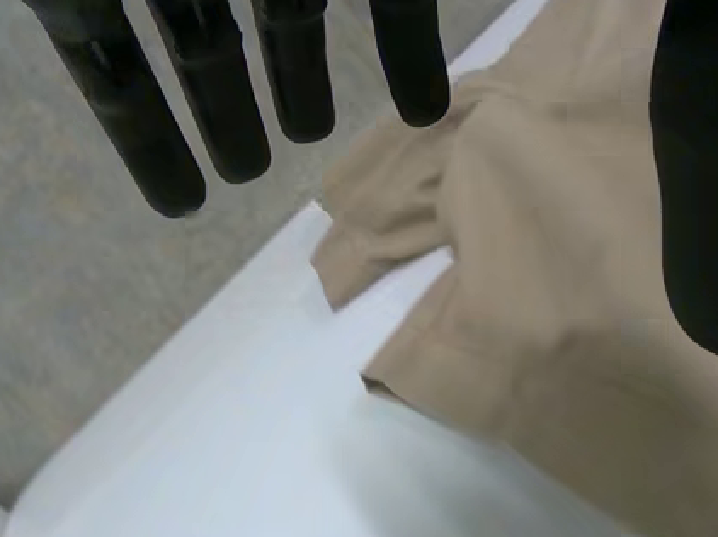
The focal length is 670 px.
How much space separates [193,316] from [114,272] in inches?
3.34

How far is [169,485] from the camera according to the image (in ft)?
1.470

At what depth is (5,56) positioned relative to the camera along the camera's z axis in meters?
0.590

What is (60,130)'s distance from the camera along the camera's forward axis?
24.19 inches

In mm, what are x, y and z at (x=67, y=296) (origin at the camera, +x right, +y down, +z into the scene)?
(-273, 27, 644)

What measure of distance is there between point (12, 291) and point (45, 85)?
0.187m

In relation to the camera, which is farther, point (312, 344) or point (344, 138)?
point (344, 138)

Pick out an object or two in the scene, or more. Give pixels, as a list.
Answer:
- shorts (625, 378)

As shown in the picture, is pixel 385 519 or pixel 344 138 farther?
pixel 344 138

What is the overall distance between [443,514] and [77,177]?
19.63 inches

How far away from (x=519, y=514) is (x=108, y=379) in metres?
0.528

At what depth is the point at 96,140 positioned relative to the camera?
626 millimetres

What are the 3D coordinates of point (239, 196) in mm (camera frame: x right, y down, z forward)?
(-118, -71, 677)

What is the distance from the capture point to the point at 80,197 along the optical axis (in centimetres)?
63.1

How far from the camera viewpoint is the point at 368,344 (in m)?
0.400

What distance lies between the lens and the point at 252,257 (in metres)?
0.696

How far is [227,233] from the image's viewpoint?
2.231ft
